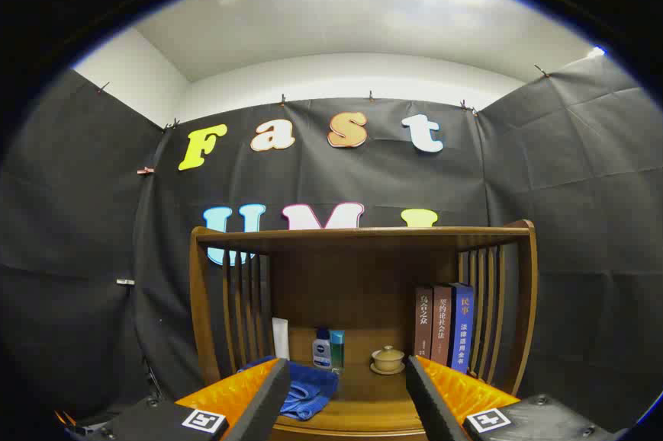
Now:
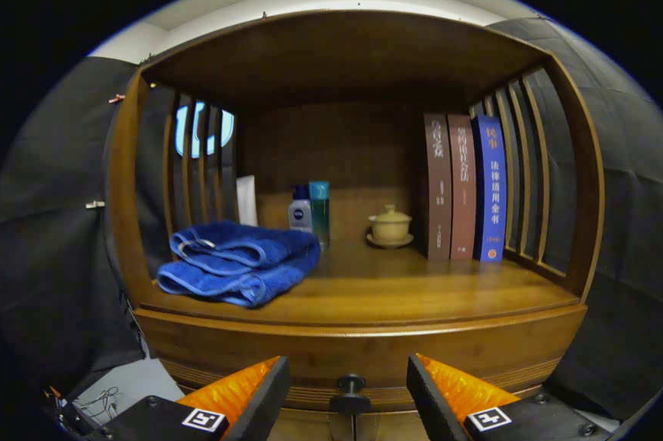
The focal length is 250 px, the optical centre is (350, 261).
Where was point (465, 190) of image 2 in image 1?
[440, 344]
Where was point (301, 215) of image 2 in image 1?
[323, 350]
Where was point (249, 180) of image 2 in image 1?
[283, 321]
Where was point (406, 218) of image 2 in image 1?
[399, 356]
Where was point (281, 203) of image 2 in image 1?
[306, 336]
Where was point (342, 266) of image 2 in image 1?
[352, 392]
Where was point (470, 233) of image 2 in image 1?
hidden
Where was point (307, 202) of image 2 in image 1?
[327, 342]
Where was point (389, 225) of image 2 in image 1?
[386, 362]
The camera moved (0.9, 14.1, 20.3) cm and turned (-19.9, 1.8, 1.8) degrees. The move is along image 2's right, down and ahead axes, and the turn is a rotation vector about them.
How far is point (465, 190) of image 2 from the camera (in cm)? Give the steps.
In image 1: (440, 344)
Lens distortion: too large to triangulate
Depth: about 33.8 cm
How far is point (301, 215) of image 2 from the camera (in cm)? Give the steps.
In image 1: (323, 350)
Lens distortion: too large to triangulate
Depth: about 47.7 cm
